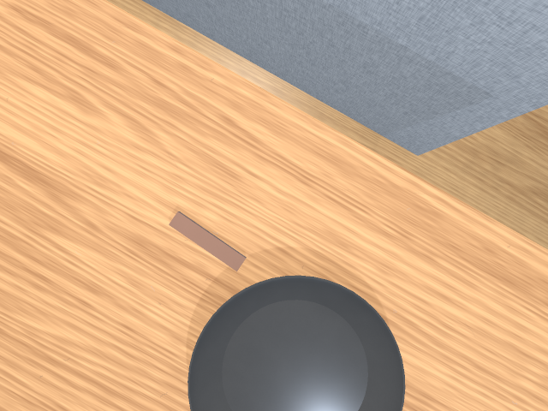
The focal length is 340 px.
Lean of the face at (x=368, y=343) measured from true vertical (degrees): 58
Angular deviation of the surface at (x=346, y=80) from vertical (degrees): 0
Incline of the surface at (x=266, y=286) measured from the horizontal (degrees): 45
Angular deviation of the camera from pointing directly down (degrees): 1
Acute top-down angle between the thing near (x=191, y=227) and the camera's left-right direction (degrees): 34
